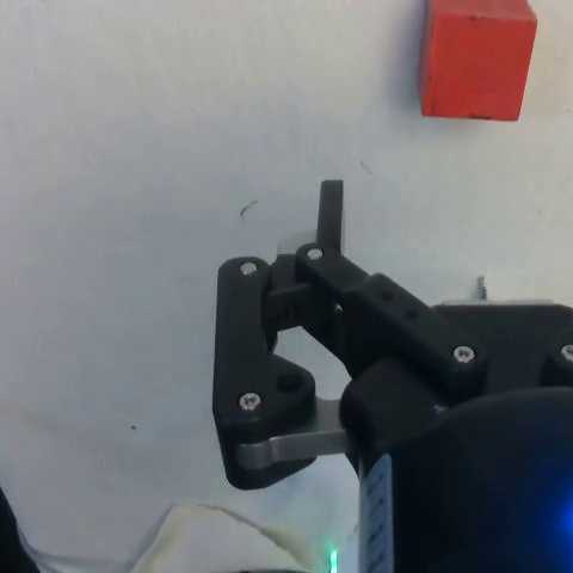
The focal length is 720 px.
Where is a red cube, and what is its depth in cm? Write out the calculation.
Pixel: (479, 41)
Edge pixels: (422, 54), (529, 61)
Size in pixels = sqrt((529 - 422)**2 + (61 - 54)**2) = 107 px
Actual size ~ 5.1 cm
Distance = focal length * actual size / size in pixels = 720 * 5.1 / 107 = 34.3 cm
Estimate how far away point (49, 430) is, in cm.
55.2
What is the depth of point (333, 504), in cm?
60.0
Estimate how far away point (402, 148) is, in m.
0.423
